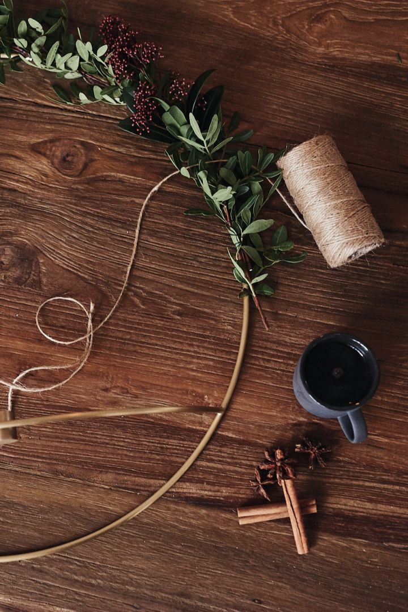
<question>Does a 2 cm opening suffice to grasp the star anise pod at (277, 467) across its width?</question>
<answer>Nope</answer>
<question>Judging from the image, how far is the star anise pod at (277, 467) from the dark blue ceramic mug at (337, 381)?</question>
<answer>10.9 cm</answer>
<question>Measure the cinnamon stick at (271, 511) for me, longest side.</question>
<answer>7.9 cm</answer>
